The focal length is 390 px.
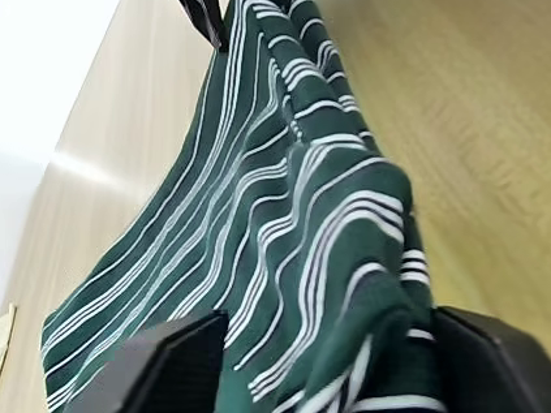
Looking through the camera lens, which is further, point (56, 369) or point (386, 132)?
point (56, 369)

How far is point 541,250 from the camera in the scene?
100mm

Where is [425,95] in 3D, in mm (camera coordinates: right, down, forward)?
(57, -42, 154)

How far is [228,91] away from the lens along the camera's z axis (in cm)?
25.0

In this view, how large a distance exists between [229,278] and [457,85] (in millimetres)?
123

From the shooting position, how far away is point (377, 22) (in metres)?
0.198

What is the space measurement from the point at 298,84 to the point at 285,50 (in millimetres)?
29

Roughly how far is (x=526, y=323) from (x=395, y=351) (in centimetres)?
4.1

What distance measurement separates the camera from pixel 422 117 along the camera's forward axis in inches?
5.90

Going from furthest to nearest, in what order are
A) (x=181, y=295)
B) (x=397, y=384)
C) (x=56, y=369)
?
(x=56, y=369), (x=181, y=295), (x=397, y=384)

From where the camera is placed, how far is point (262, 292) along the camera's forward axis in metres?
0.158

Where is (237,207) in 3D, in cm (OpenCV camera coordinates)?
(-1.9, 0.1, 20.3)

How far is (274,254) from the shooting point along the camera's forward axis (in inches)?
6.39

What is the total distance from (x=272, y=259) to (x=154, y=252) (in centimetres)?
13.6

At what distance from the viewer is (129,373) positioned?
0.065m

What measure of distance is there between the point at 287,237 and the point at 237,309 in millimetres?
38

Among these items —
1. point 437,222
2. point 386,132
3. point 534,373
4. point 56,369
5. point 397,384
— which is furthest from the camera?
point 56,369

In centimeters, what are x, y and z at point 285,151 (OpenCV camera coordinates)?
(0.5, -2.5, 19.5)

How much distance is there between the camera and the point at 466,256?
0.363 feet

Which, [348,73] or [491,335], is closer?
[491,335]

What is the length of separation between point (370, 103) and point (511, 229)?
90 mm

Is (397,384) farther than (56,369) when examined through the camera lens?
No

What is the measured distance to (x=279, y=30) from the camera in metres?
0.215
